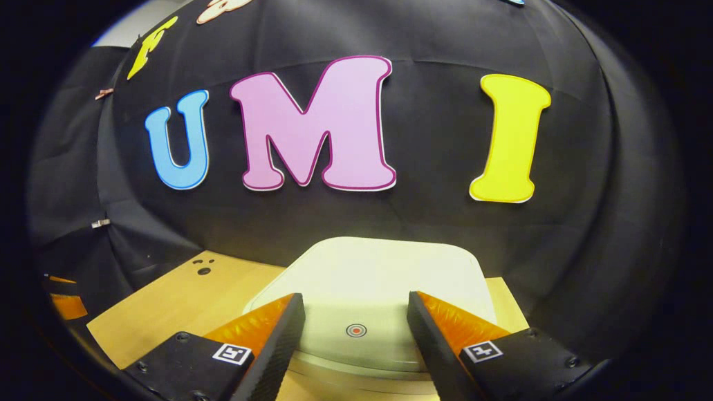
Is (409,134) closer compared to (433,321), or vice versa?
(433,321)

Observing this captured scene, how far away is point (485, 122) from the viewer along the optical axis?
331 mm

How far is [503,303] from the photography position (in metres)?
0.42

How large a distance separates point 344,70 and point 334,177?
238mm

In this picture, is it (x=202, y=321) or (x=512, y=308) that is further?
(x=512, y=308)

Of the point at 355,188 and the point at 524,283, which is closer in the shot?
the point at 355,188

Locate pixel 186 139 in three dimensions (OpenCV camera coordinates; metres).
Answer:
(-0.445, -0.186, 0.433)

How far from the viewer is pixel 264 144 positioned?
423 mm

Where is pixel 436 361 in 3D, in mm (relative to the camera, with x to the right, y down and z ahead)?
(37, 84, 70)

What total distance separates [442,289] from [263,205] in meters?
0.46

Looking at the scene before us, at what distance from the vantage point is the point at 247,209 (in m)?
0.52

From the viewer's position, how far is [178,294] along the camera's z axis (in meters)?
0.43

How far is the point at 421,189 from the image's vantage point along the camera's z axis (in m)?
0.42

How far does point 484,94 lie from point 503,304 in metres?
0.56

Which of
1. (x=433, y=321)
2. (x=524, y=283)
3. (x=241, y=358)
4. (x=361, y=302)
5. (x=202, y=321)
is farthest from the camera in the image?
(x=524, y=283)

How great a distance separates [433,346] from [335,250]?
18.9 cm

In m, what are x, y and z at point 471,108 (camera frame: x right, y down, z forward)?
(0.207, -0.187, 0.326)

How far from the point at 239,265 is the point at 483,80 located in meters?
0.86

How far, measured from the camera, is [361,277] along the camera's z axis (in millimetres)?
196

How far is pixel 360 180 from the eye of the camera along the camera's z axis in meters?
0.43

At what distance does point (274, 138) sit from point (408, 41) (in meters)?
0.34

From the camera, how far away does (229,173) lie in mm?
473

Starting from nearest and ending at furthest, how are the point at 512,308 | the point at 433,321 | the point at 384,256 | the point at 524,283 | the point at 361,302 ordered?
the point at 433,321 → the point at 361,302 → the point at 384,256 → the point at 512,308 → the point at 524,283
